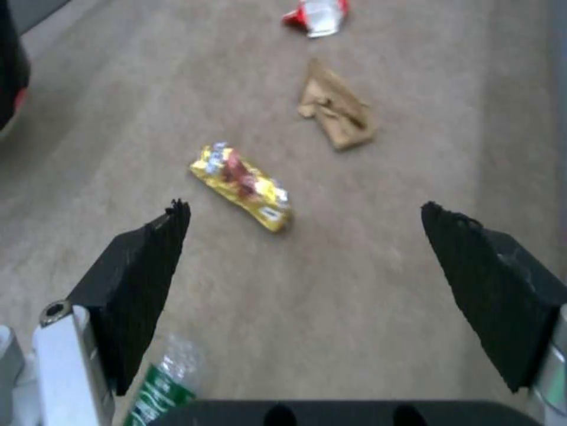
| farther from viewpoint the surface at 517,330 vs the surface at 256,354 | surface at 256,354 |
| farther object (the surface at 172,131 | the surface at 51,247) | surface at 172,131 |
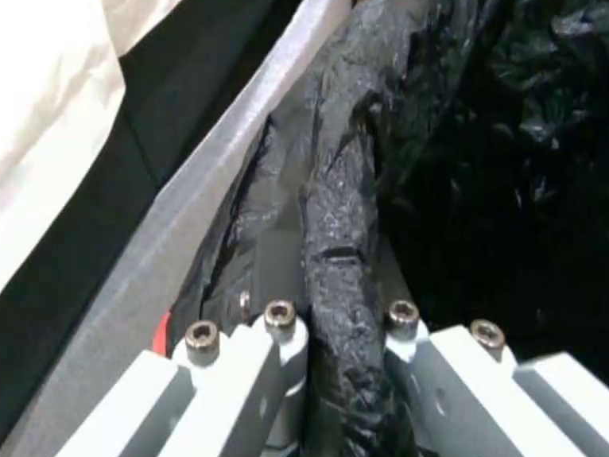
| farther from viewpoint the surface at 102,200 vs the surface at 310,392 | surface at 102,200 |
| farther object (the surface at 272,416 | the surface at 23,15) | surface at 23,15 |
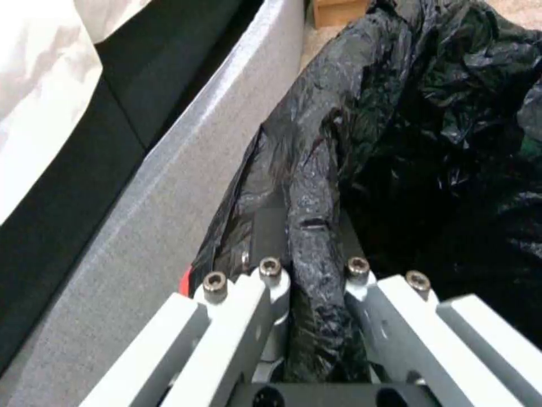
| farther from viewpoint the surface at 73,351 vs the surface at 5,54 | surface at 73,351 |
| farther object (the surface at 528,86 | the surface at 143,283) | surface at 143,283 |
